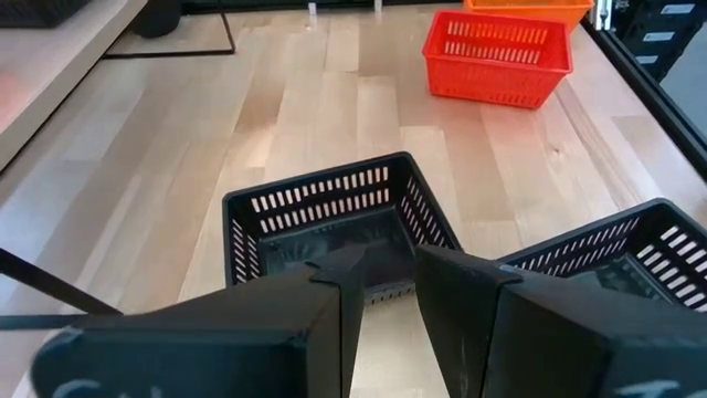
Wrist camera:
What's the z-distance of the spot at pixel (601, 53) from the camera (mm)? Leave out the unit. 486
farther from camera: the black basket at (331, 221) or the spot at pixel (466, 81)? spot at pixel (466, 81)
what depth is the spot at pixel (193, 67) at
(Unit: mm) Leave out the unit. 498
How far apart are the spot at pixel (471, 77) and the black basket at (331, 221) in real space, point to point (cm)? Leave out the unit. 22.6
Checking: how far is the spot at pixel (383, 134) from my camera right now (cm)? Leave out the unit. 39.6
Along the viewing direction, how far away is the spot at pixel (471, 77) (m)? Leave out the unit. 0.391
